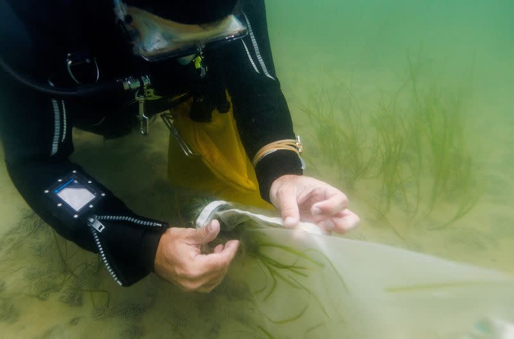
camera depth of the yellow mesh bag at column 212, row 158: 0.870 m
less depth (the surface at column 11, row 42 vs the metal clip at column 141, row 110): The surface at column 11, row 42
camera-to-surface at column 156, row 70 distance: 0.622 m
